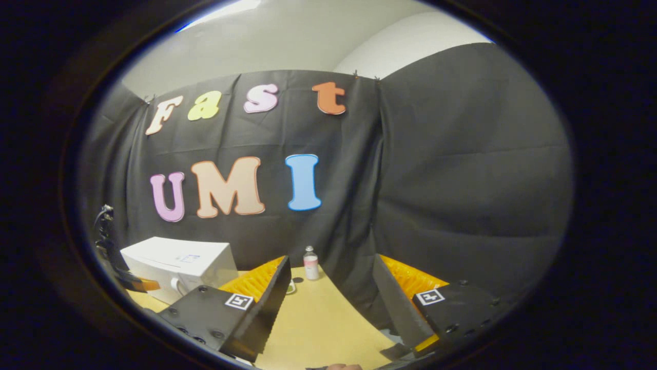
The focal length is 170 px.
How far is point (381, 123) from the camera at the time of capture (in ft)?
3.02

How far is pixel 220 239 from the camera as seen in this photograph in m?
0.70

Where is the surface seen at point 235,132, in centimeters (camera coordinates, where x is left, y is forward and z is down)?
(50.3, 73.2, -34.1)

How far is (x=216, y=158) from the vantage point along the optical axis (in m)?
0.70

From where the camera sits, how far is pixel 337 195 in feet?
2.83

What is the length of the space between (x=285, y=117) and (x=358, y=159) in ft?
1.58

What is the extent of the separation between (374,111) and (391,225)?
78.2 centimetres

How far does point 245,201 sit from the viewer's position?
740mm

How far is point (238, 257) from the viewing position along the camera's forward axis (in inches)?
28.22

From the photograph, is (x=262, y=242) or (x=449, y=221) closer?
(x=449, y=221)

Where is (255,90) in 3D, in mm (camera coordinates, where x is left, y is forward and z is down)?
(453, 767, -682)

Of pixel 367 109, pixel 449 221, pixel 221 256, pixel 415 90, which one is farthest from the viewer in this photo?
pixel 367 109

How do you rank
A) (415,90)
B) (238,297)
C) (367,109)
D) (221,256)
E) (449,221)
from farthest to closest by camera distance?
(367,109)
(415,90)
(449,221)
(221,256)
(238,297)

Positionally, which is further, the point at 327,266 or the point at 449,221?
the point at 327,266

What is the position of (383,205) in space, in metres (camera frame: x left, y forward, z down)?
(-0.298, 0.880, 0.104)

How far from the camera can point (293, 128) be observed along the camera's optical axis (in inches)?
32.03

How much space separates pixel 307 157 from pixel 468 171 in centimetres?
74.4

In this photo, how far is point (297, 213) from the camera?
0.82m

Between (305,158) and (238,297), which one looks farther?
(305,158)

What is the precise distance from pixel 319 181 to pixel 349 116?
1.569ft

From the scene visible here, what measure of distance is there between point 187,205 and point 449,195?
123.1 centimetres

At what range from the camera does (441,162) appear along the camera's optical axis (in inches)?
22.70

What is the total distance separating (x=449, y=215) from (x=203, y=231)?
1166 mm
